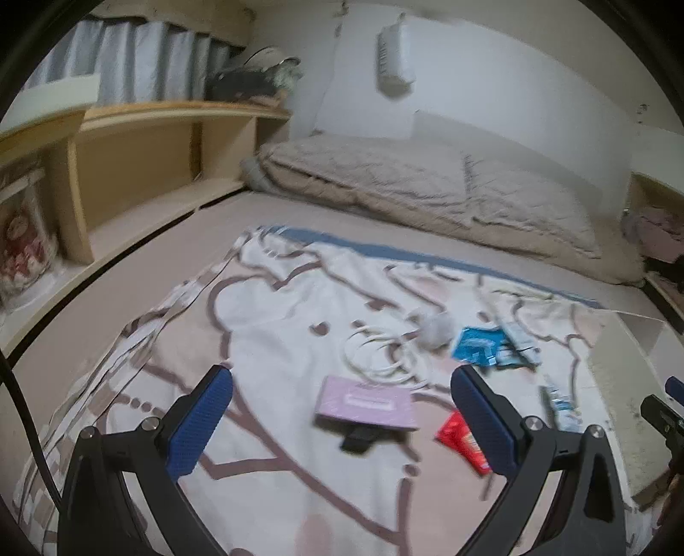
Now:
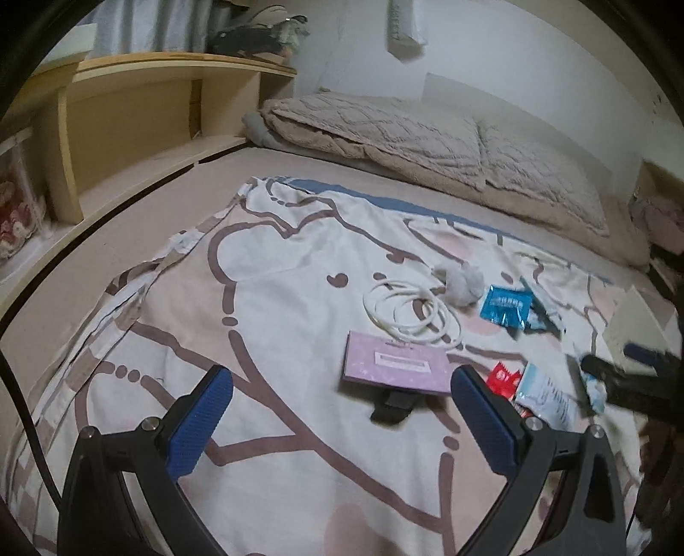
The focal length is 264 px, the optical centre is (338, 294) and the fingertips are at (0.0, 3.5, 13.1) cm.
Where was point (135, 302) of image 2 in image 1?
[146, 346]
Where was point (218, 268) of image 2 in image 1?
[216, 318]
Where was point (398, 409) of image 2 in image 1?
[362, 441]
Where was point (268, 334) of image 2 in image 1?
[257, 376]
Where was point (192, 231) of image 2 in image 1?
[193, 283]
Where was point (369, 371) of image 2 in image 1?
[338, 409]
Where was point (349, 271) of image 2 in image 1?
[331, 320]
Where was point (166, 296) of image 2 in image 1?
[172, 342]
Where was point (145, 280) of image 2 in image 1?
[154, 326]
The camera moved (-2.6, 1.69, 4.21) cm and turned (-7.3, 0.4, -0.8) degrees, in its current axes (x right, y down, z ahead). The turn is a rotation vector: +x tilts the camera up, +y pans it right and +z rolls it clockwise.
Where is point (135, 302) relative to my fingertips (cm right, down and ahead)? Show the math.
Match in image 1: (146, 346)
Lens distortion: too large to triangulate
Depth by eye ≈ 18.7 cm
Right of the camera ≈ -18.5 cm
Down from the camera ≈ 0.8 cm
From the fingertips = (right, down, depth) − fingertips = (-18.5, 0.8, 18.7) − (0.0, 3.5, 13.1) = (-18.5, -2.7, 5.6) cm
Between the fingers? no
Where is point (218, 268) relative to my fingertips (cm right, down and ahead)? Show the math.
Match in image 1: (216, 318)
Lens distortion: too large to triangulate
Depth by eye ≈ 25.1 cm
Right of the camera ≈ -12.4 cm
Down from the camera ≈ -2.7 cm
From the fingertips = (right, down, depth) − fingertips = (-12.4, -2.7, 25.1) − (0.0, 3.5, 13.1) = (-12.4, -6.2, 12.0) cm
Between the fingers? no
